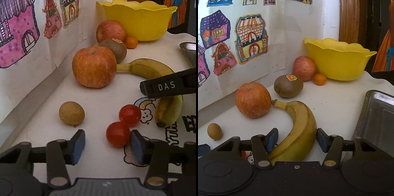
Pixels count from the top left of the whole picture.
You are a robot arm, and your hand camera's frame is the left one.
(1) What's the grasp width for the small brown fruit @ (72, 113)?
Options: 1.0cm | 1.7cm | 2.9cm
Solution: 2.9cm
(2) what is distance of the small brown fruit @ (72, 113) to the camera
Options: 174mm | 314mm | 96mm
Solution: 174mm
